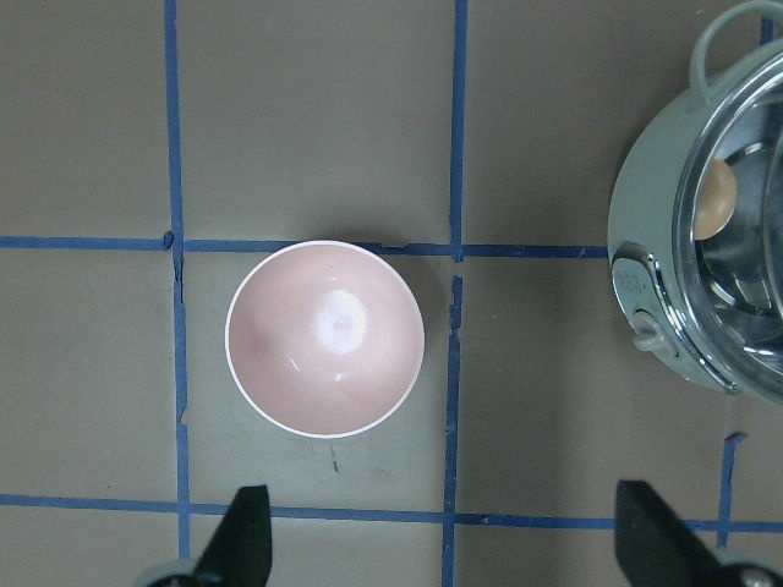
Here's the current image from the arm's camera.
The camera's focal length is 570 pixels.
(1) The gripper tips — how far from the pot at pixel 697,292?
Solution: 266 millimeters
(2) What's the left-right and up-down distance between where the gripper is pointing and the egg at pixel 716,202?
Solution: 209 millimeters to the right, 97 millimeters up
(3) Is the gripper going to be short of the egg at pixel 716,202 even after moving 500 millimeters in the direction it points? Write 1 for yes and 0 for no.
Solution: 0
